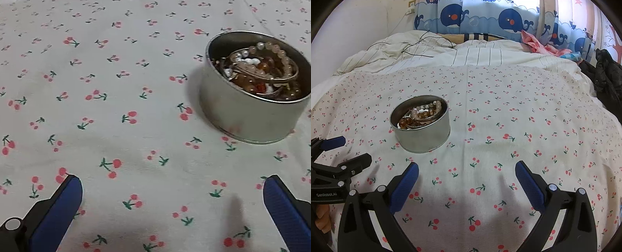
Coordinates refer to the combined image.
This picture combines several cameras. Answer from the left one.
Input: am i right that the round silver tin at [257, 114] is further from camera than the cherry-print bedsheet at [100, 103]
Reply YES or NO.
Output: NO
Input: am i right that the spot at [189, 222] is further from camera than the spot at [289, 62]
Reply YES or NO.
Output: NO
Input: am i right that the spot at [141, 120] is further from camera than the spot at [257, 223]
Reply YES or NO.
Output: YES
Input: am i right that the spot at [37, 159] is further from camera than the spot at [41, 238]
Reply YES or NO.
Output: YES
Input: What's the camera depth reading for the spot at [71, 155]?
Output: 160 mm
